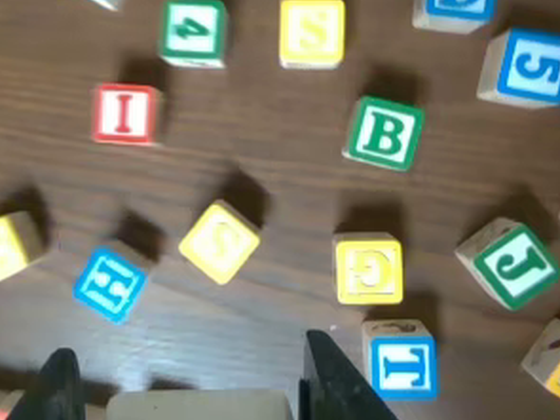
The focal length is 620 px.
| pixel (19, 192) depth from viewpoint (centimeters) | 33.7 |
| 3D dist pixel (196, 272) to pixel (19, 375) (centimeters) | 12.3 |
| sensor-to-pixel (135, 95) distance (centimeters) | 30.2 |
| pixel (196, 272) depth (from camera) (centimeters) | 34.2 |
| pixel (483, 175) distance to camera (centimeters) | 33.7 |
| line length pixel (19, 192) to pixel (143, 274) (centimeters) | 9.4 |
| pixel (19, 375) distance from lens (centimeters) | 34.8 |
